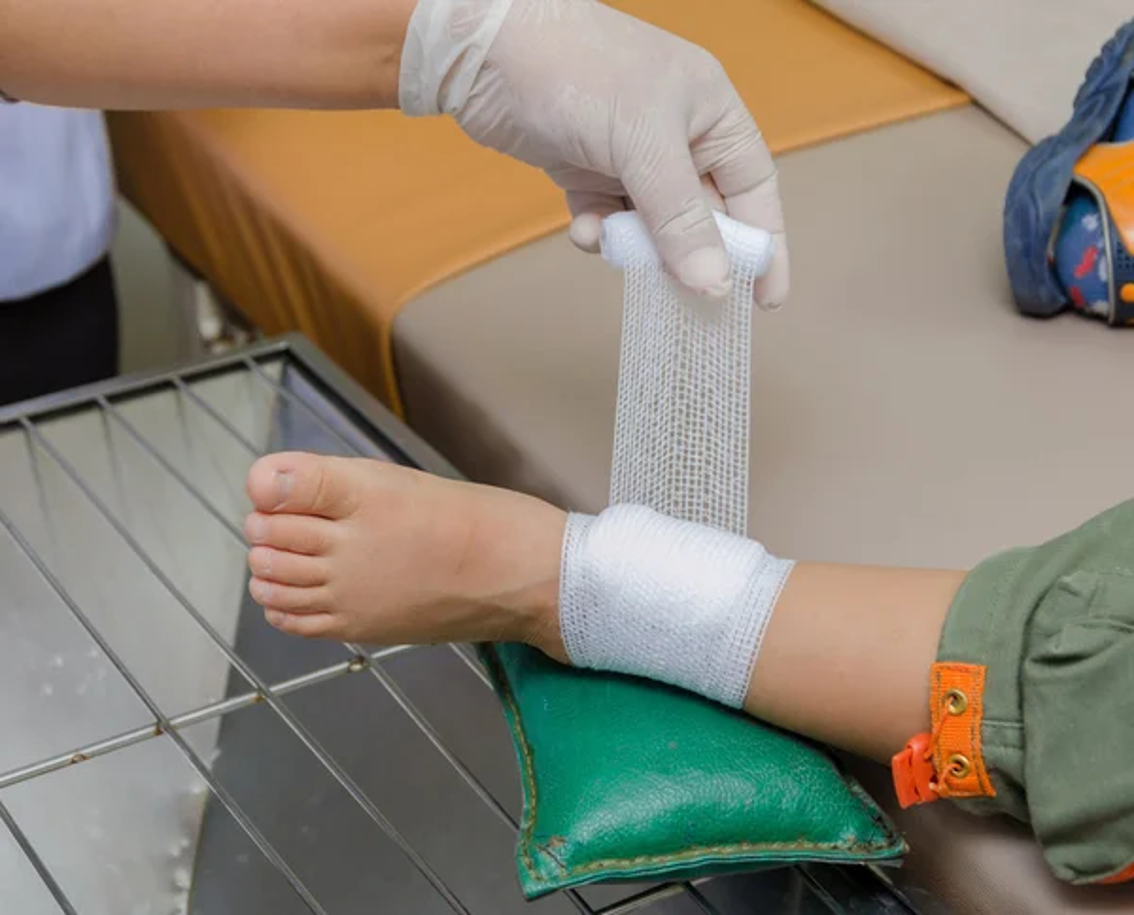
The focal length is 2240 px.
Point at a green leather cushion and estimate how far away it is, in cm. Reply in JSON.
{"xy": [666, 785], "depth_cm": 81.5}
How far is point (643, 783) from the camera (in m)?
0.816
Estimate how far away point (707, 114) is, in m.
0.955
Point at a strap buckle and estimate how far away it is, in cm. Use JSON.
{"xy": [915, 772], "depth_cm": 81.8}
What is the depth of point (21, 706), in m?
0.980
